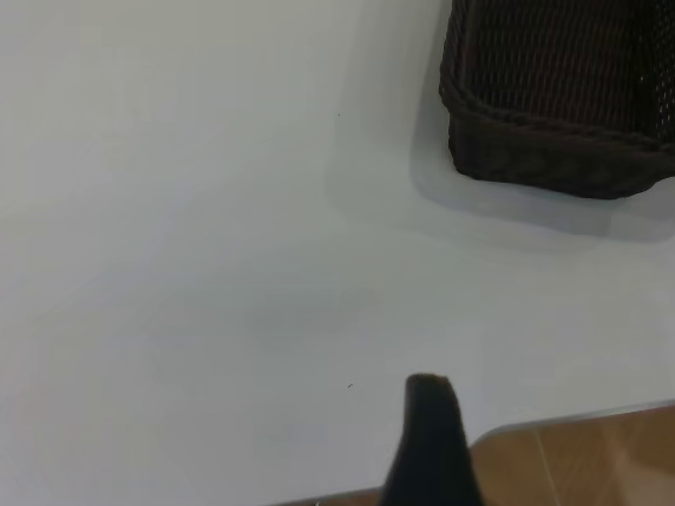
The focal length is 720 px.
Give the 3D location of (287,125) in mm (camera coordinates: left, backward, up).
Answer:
(40, -572, 101)

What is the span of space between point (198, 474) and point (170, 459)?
0.82 inches

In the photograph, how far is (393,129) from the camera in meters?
0.572

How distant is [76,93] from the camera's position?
58.4 centimetres

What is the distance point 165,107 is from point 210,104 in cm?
3.5

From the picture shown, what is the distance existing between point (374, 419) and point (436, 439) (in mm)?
377

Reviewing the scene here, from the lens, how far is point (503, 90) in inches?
21.84

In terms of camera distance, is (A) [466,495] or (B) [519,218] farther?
(B) [519,218]

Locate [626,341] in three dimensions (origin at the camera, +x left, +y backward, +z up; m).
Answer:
(-0.196, -0.495, -0.060)

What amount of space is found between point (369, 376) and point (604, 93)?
282mm

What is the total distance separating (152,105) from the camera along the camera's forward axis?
0.579m

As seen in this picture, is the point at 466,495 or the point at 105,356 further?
the point at 105,356

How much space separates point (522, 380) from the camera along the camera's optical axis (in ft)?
1.581

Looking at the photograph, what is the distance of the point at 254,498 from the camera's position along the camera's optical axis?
0.447 metres

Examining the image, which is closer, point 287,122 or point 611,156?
point 611,156

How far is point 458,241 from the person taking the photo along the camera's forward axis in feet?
1.732

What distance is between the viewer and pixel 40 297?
1.658 ft
